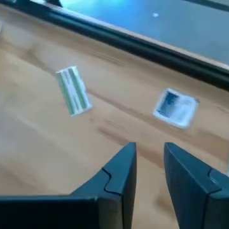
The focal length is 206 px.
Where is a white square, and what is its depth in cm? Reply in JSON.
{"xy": [175, 105], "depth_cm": 29.6}
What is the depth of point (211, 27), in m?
1.640
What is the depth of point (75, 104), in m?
0.316
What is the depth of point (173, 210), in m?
0.238
